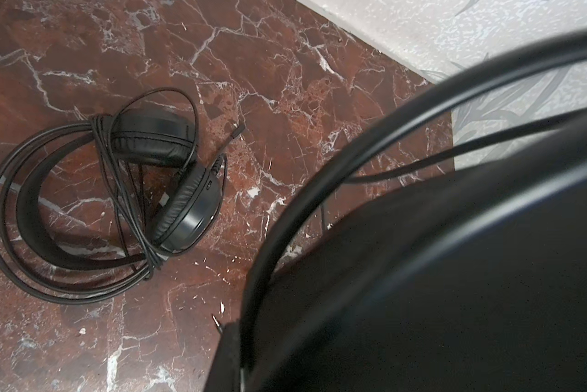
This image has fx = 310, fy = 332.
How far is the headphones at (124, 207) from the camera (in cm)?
30.8
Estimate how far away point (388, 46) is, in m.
0.727
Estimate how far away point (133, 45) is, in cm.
42.8
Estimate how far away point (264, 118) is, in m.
0.515
